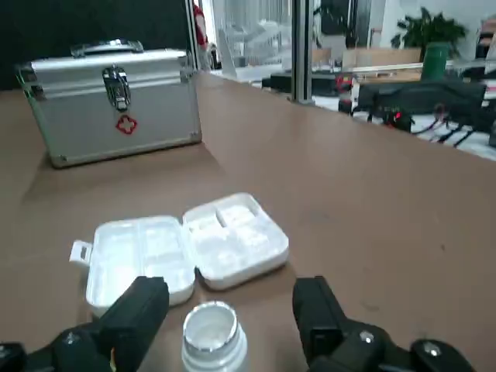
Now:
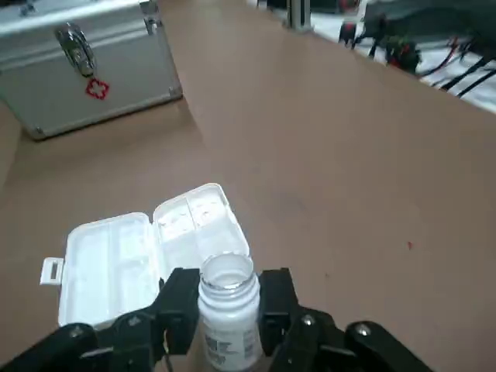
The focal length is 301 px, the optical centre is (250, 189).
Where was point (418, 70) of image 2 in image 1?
[412, 129]
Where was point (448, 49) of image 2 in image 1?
[433, 117]
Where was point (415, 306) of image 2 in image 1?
[462, 296]
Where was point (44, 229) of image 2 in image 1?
[62, 234]
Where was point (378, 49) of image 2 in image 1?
[374, 117]
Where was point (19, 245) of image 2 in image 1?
[34, 247]
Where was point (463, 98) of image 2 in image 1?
[457, 148]
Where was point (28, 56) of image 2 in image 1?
[73, 89]
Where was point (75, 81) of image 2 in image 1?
[108, 116]
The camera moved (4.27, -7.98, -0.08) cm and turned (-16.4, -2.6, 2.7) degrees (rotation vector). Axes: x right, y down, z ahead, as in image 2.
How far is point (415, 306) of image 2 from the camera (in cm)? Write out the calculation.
Same point in image 1: (462, 296)
Lens distortion: small
Without the rotation = (462, 296) rotated by (16.4, 2.6, -2.7) degrees = (474, 198)
Parallax in y = 198 - 306 = -108 px
Pixels from centre = 198 - 189 = 9 px
Depth = (focal length × move down - pixels from centre × move ahead) / parallax = (301 × (-7.98) - 9 × (-0.08)) / (-108) = (-2401.98 - (-0.72)) / (-108) = -2401.26 / (-108) = 22.2 cm
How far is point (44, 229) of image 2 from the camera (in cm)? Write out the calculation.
Same point in image 1: (62, 234)
Lens distortion: small
Without the rotation = (62, 234) rotated by (16.4, 2.6, -2.7) degrees = (82, 155)
Parallax in y = 155 - 229 = -74 px
Pixels from centre = 155 - 189 = -34 px
Depth = (focal length × move down - pixels from centre × move ahead) / parallax = (301 × (-7.98) - (-34) × (-0.08)) / (-74) = (-2401.98 - 2.72) / (-74) = -2404.7 / (-74) = 32.5 cm
